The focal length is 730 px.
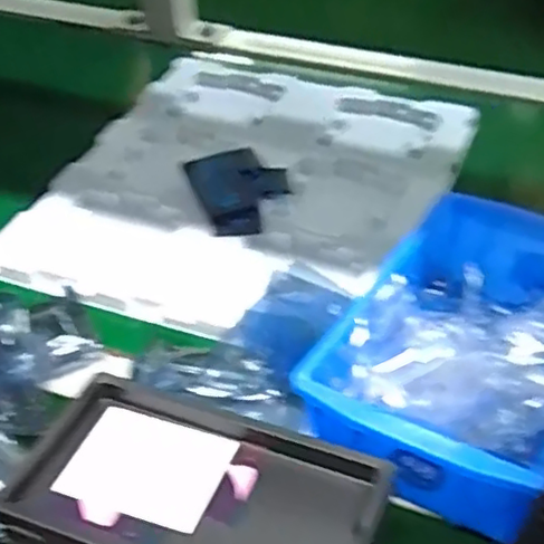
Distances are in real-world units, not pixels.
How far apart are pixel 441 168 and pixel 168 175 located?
215 millimetres

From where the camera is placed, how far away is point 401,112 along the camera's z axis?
2.246 feet

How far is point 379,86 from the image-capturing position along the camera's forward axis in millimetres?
718

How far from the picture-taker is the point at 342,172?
2.062ft

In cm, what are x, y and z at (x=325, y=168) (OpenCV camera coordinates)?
(4.4, -8.1, 63.0)

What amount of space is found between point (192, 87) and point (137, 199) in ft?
0.576

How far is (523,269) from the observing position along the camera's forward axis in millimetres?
470

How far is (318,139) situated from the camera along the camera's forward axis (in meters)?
0.651

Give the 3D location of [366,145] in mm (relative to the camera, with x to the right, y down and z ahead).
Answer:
(80, -101, 651)

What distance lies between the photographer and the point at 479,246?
0.474m

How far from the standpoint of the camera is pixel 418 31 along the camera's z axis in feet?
3.113

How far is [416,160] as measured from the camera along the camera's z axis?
1.974 feet

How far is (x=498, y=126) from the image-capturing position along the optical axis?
83.0 centimetres

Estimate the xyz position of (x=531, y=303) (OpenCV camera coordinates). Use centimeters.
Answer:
(16.5, 2.2, 47.0)

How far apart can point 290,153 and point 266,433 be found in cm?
33.4

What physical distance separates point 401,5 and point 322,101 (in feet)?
1.089

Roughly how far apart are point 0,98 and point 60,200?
0.342 metres
